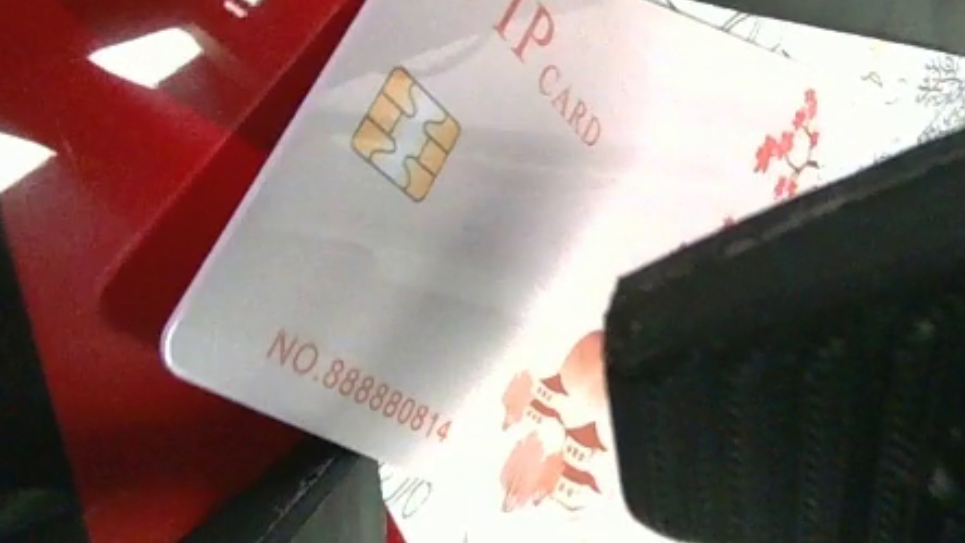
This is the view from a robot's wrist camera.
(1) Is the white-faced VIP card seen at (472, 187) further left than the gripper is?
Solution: Yes.
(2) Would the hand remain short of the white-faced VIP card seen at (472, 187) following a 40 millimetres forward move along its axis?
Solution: No.
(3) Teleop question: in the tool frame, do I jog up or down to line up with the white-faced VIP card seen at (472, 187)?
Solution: Up.
